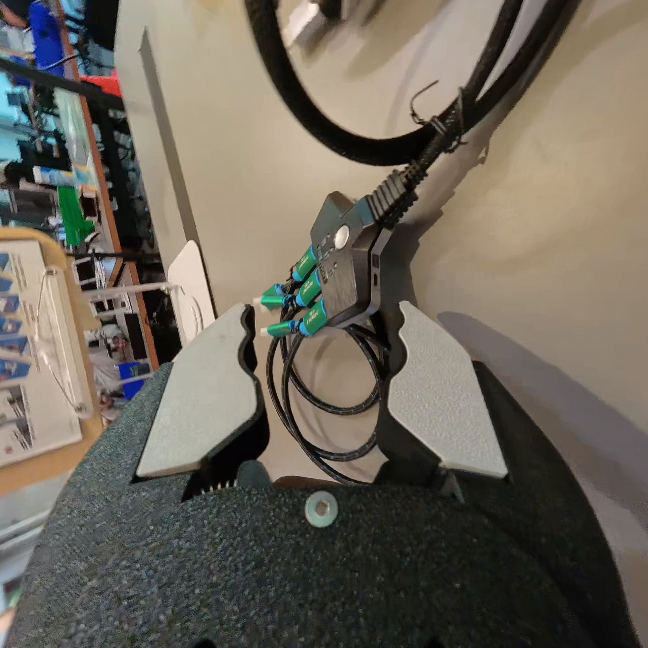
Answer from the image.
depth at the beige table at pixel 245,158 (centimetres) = 28.8
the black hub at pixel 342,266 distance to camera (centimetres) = 16.7
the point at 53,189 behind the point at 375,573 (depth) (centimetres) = 281.6
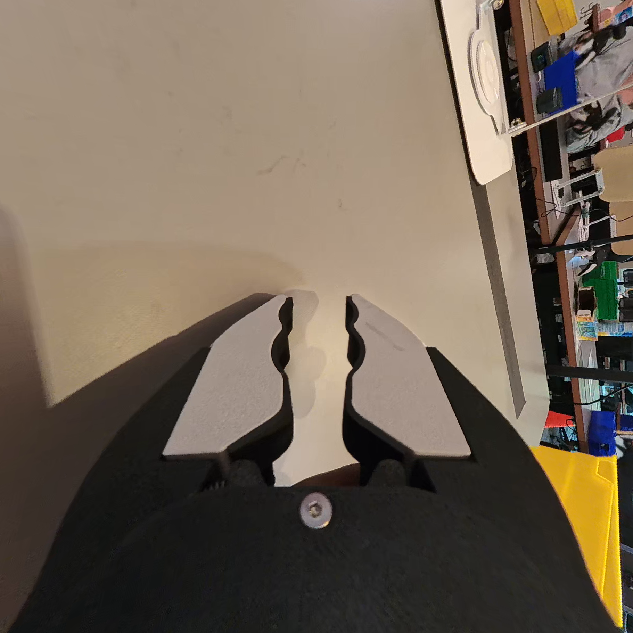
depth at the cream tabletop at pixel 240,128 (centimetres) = 13.5
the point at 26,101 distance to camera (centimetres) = 8.9
